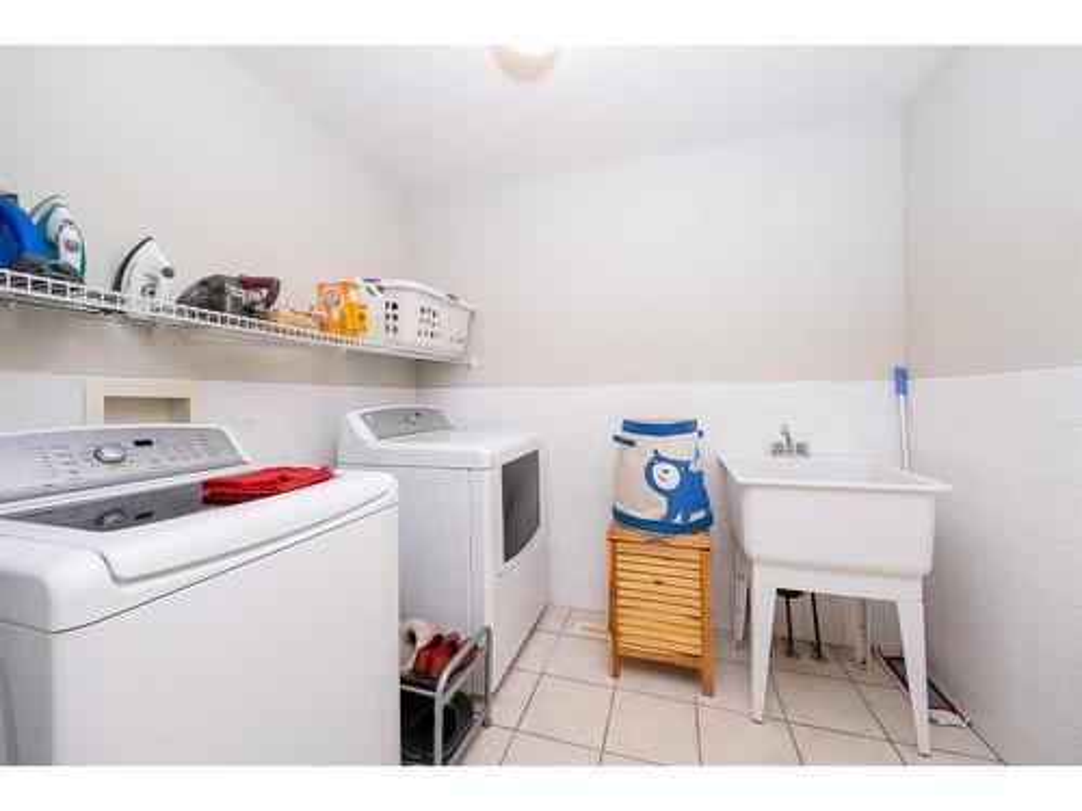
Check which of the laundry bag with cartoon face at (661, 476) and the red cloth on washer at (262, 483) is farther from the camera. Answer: laundry bag with cartoon face
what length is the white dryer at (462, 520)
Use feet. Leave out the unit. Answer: 3.0
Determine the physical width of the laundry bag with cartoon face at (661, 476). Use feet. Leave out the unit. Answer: 1.0
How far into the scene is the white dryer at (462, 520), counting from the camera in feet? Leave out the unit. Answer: 5.7
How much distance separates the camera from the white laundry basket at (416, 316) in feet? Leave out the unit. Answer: 6.9
